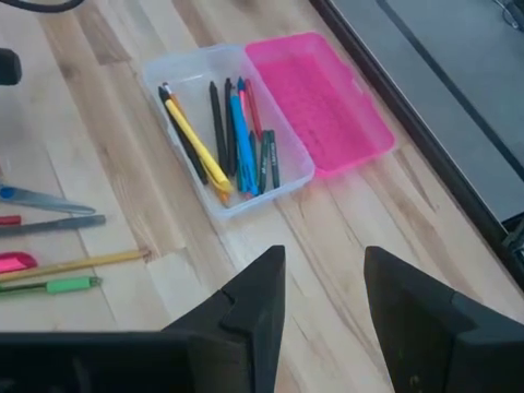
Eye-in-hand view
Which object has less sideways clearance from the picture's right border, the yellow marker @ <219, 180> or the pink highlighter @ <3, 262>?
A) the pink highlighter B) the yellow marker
B)
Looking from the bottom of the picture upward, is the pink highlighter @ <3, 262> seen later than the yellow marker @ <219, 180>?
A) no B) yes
A)
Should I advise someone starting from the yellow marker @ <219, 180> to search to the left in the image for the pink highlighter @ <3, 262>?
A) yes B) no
A)
